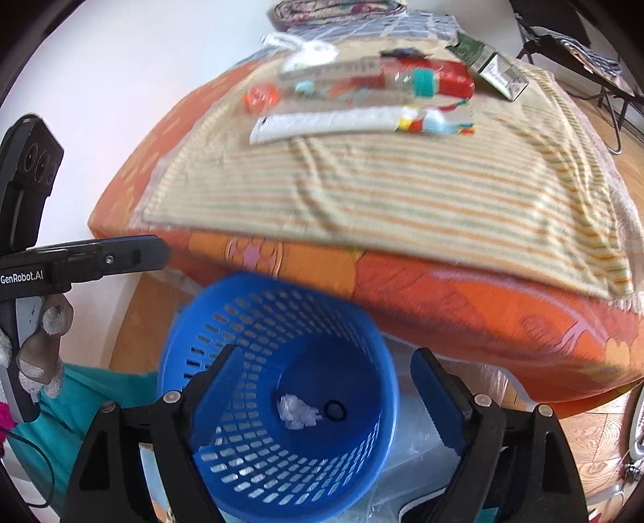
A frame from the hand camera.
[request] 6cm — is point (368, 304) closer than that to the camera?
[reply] No
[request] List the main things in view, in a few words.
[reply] Basket, cloth-covered surface, toothpaste-like tube, plastic bottles, small carton, folded fabric, chair, gripper
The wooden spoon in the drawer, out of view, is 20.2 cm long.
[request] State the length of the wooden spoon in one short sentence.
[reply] The wooden spoon is 20.2 cm long.
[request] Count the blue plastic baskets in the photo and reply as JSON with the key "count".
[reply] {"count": 1}
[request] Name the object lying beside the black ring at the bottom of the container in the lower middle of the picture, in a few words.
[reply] Crumpled clear or white plastic
